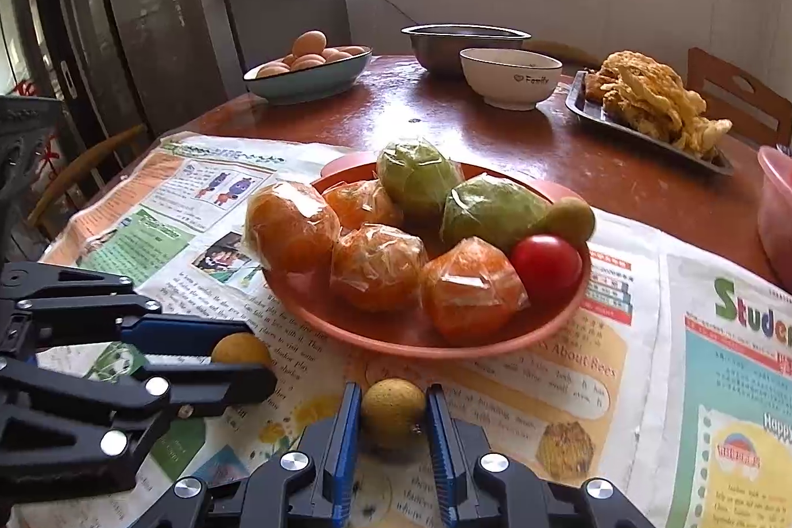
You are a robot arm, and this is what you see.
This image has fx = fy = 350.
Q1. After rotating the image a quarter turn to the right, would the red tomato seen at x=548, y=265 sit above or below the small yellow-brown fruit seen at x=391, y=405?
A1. Below

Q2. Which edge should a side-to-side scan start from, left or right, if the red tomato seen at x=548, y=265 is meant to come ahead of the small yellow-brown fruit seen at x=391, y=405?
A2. Right

